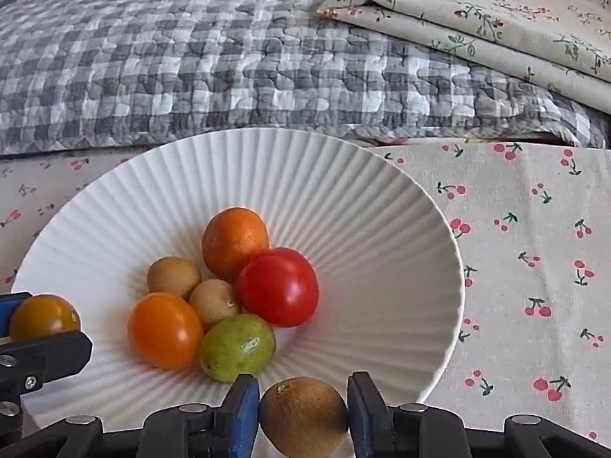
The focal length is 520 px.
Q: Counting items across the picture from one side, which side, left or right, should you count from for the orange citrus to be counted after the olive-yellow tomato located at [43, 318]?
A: left
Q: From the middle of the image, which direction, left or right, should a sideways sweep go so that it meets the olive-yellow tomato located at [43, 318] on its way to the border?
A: left
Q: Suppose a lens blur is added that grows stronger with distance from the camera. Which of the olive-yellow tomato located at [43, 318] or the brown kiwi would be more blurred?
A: the olive-yellow tomato
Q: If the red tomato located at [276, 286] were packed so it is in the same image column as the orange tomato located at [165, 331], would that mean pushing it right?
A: no
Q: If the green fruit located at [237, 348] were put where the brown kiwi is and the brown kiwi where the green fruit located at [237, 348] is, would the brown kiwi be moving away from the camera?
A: yes
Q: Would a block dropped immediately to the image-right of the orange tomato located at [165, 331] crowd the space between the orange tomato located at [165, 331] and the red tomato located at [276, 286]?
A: yes
